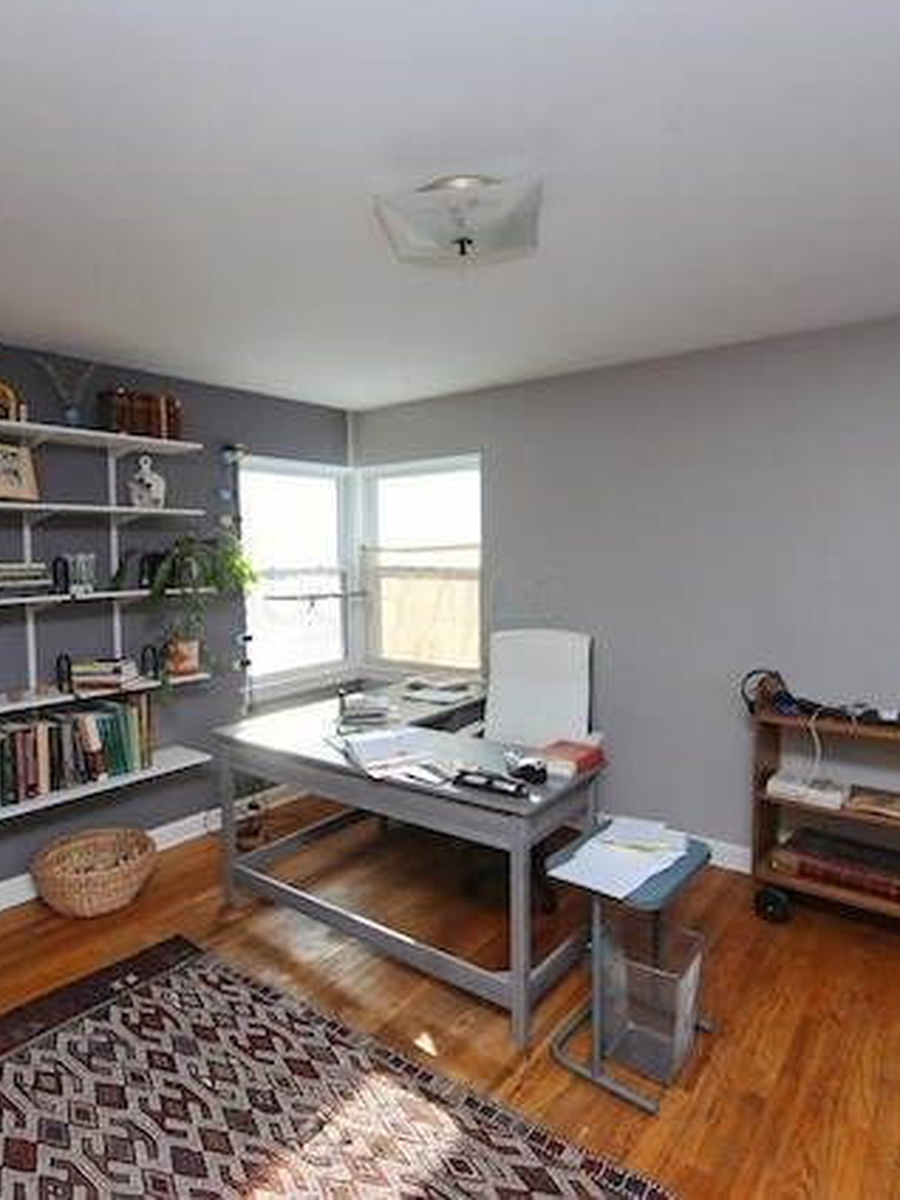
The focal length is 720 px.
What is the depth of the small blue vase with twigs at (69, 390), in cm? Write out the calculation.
Edge pixels: (65, 357), (65, 425)
True span: about 29.7 cm
Span in pixels = 425 - 357 = 68 px
Distance from the camera = focal length * true span / span in pixels = 720 * 29.7 / 68 = 314.5 cm
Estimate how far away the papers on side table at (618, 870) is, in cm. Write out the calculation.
Edge pixels: (548, 872), (688, 843)
True span: about 40.6 cm
Span in pixels = sqrt((688 - 548)^2 + (872 - 843)^2) = 143 px
Distance from the camera = focal length * true span / span in pixels = 720 * 40.6 / 143 = 204.4 cm
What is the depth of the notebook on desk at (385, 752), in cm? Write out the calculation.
Edge pixels: (342, 755), (432, 746)
True span: about 33.2 cm
Span in pixels = sqrt((432 - 342)^2 + (755 - 746)^2) = 90 px
Distance from the camera = focal length * true span / span in pixels = 720 * 33.2 / 90 = 265.6 cm
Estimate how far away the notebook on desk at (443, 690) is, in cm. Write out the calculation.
Edge pixels: (403, 690), (472, 691)
True span: about 37.2 cm
Span in pixels = sqrt((472 - 403)^2 + (691 - 690)^2) = 69 px
Distance from the camera = focal length * true span / span in pixels = 720 * 37.2 / 69 = 388.2 cm
